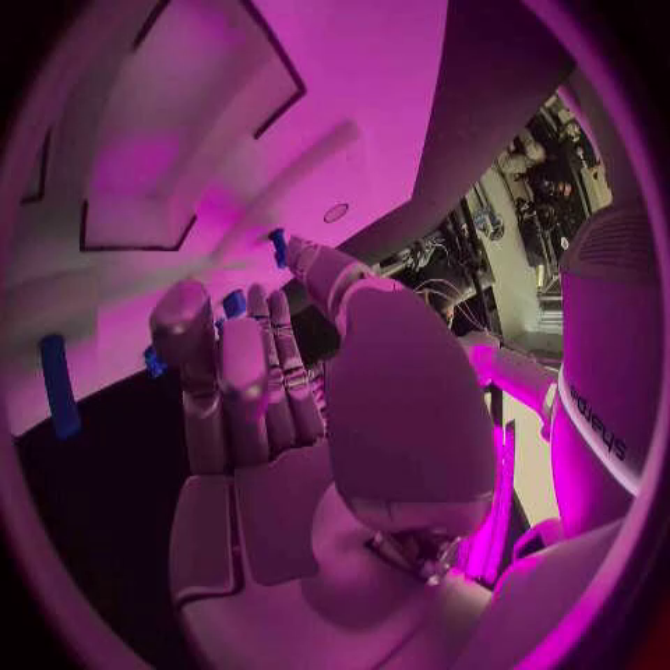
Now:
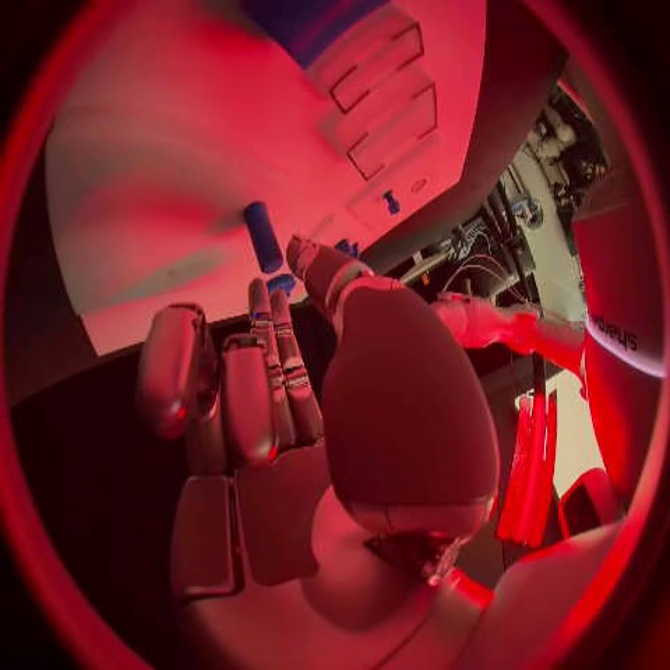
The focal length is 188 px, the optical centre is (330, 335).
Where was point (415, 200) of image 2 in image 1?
[342, 226]
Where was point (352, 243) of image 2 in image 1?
[254, 287]
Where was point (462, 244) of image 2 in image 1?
[421, 255]
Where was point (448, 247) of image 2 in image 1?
[406, 257]
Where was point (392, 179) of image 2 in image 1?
[276, 209]
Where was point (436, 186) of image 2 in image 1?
[374, 205]
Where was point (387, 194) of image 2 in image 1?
[276, 231]
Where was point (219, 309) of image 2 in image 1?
[109, 375]
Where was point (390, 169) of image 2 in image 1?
[259, 196]
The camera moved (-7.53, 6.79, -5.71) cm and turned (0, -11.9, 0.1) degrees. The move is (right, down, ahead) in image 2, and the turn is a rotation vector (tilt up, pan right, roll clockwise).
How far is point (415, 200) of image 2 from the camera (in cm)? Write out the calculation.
Match in image 1: (342, 226)
Lens distortion: too large to triangulate
Estimated depth: about 23.2 cm
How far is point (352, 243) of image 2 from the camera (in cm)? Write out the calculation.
Match in image 1: (254, 287)
Lens distortion: too large to triangulate
Estimated depth: about 26.9 cm
